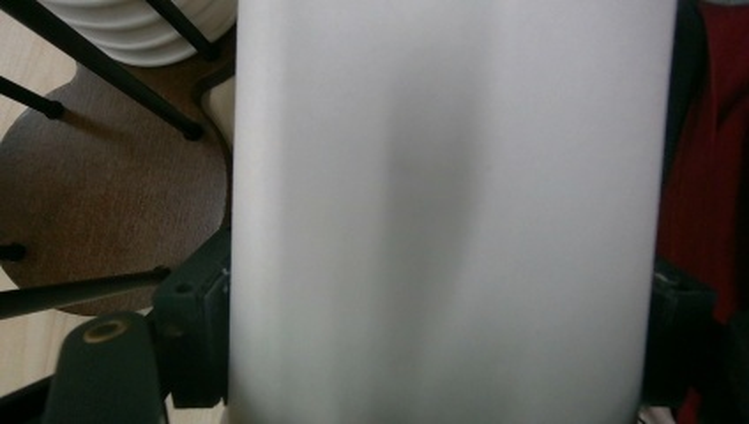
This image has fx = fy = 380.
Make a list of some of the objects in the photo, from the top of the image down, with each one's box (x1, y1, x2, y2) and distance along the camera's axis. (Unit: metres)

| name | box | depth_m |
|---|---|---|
| white ribbed pot | [41, 0, 237, 67] | 0.152 |
| brown wooden chair | [0, 0, 235, 288] | 0.169 |
| red cloth | [657, 4, 749, 322] | 0.191 |

